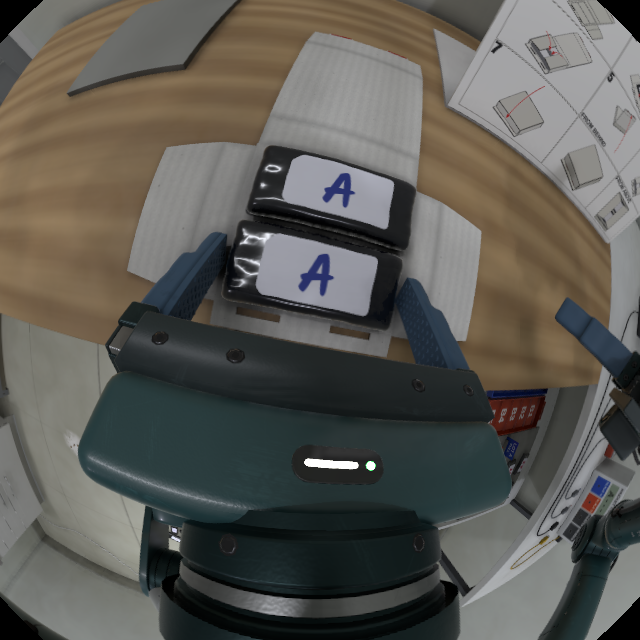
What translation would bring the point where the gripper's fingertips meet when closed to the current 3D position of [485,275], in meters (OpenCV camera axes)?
(0.143, -0.007, 0.034)

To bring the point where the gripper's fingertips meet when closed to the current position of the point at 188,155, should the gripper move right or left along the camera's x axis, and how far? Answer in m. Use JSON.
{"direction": "left", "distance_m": 0.090}

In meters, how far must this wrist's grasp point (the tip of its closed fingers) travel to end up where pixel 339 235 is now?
0.028

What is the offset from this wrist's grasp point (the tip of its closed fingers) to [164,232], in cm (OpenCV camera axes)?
(-10.0, -2.6, -1.1)

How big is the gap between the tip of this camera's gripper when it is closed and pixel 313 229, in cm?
2.7

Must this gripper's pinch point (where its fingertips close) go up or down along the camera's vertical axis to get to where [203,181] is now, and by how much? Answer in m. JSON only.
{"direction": "up", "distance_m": 0.061}

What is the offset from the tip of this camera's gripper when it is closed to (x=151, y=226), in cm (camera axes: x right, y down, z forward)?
(-11.1, -3.1, -1.3)

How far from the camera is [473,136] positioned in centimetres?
17.3

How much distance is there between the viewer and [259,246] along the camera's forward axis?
0.443 feet

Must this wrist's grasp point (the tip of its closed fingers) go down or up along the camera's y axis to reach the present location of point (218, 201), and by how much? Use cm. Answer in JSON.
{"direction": "up", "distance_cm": 4.5}

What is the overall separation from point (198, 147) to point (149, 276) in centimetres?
9.6

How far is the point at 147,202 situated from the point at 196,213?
4.1cm

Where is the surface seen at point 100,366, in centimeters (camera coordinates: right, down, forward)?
(-98.6, 20.9, 83.3)

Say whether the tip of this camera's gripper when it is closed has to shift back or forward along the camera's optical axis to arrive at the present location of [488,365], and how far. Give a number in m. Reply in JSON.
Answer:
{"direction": "forward", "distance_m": 0.043}

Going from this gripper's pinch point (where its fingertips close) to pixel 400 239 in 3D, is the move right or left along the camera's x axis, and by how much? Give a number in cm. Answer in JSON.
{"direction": "right", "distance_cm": 5.2}

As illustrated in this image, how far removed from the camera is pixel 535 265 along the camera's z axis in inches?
7.72

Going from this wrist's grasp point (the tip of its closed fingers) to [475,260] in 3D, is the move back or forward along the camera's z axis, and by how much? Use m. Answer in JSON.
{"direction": "forward", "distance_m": 0.028}

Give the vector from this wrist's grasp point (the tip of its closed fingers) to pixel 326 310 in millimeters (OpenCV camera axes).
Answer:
(5, 26, -6)

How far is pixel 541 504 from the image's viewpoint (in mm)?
296

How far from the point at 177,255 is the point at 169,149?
0.084 m
